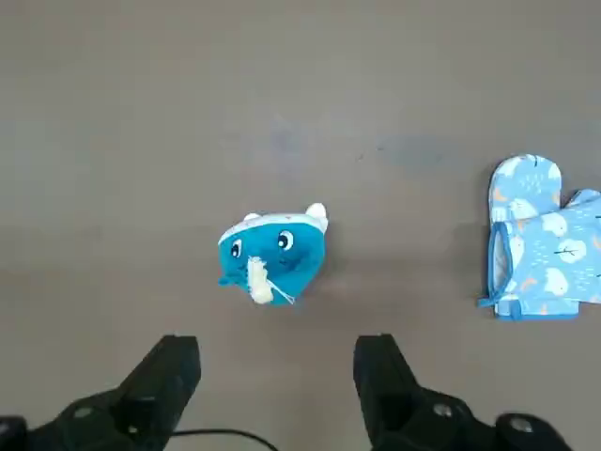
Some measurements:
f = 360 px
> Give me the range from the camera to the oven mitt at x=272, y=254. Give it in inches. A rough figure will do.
17 in.
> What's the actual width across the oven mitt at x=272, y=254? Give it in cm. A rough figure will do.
13 cm.
